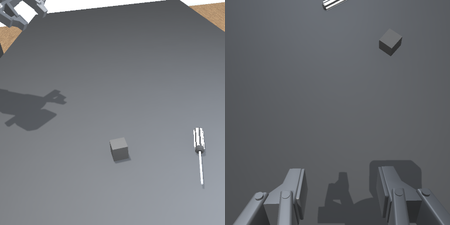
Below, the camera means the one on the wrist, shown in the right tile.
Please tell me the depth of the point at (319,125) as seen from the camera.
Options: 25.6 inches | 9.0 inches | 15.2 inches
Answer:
15.2 inches
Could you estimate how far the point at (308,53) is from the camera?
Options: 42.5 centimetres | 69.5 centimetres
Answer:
42.5 centimetres
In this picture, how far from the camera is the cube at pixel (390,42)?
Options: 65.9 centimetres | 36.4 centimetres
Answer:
36.4 centimetres
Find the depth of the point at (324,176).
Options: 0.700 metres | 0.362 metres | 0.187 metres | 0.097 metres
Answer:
0.362 metres
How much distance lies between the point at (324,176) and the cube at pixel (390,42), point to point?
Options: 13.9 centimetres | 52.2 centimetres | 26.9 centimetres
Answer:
26.9 centimetres
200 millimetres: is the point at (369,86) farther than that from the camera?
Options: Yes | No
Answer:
Yes
